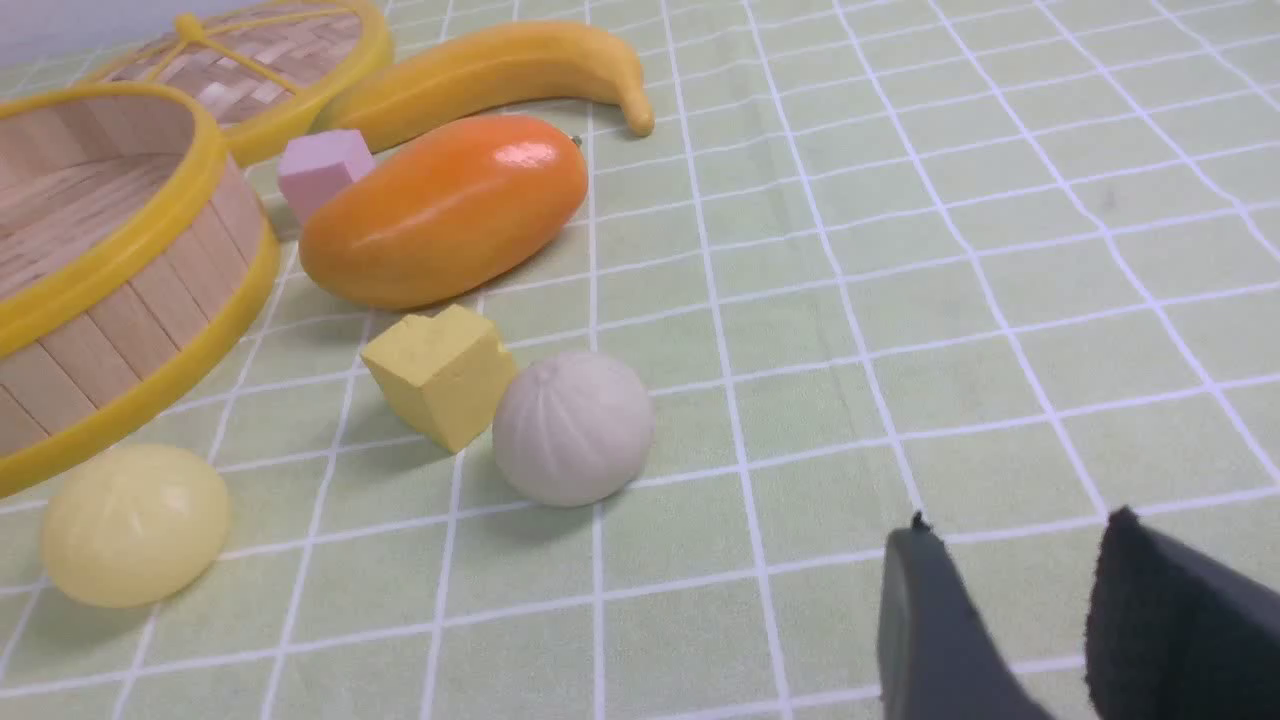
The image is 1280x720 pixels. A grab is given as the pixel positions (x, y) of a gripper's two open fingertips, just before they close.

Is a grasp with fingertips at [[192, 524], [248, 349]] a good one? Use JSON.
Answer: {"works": false, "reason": "finger_hits_object"}

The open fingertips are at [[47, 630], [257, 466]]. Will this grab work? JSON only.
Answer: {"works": true}

